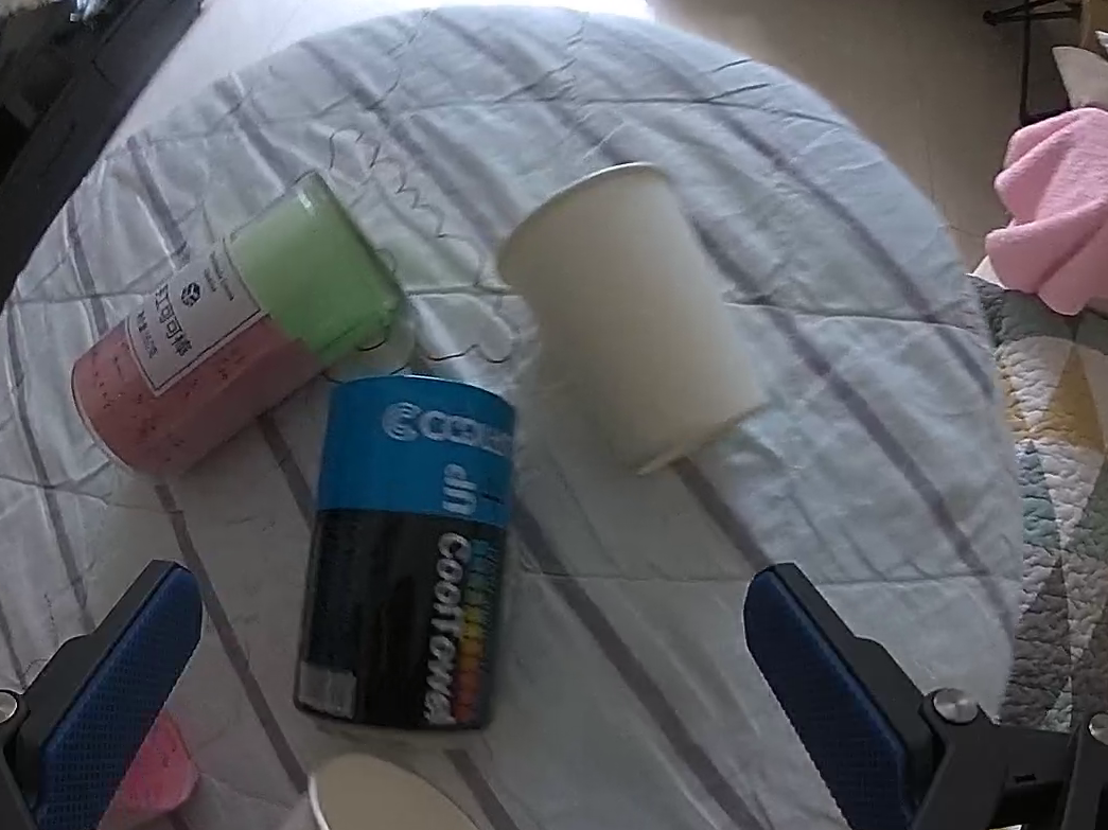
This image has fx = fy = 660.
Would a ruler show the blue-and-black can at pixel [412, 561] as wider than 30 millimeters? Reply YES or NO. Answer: YES
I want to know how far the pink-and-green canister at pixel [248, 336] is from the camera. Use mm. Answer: 221 millimeters from the camera.
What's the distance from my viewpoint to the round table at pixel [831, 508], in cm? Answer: I'd say 21 centimeters.
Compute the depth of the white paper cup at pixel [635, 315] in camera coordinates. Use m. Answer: About 0.19 meters.
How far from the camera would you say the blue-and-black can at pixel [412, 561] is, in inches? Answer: Roughly 7 inches.
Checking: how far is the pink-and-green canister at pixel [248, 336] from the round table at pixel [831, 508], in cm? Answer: It's about 22 centimeters.
